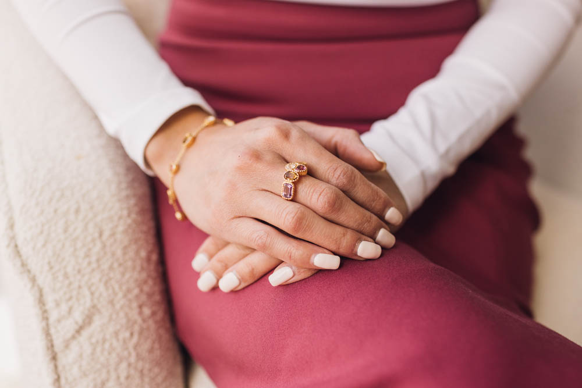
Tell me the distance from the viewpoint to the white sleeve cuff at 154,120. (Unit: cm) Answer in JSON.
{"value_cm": 42.5}

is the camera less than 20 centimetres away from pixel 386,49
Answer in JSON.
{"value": false}

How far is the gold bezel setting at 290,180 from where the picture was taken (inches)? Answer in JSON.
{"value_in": 14.3}

